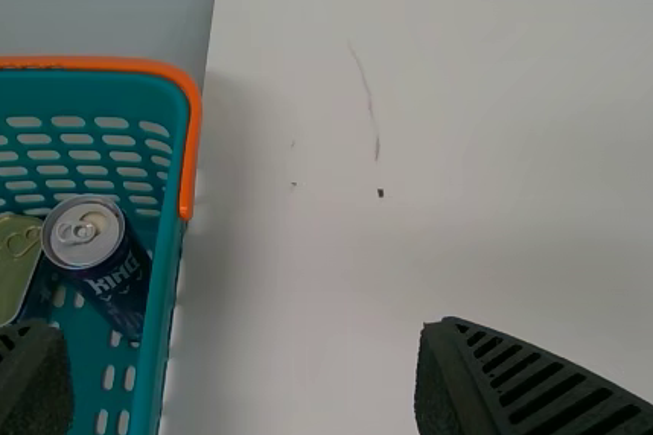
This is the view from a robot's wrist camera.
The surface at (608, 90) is 0 mm above the tabletop.
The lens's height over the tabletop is 346 mm.
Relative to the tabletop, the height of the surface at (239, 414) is 0 mm.
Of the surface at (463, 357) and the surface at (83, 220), the surface at (83, 220) is lower.
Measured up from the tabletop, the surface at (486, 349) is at 243 mm.
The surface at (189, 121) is 61 mm above the tabletop.
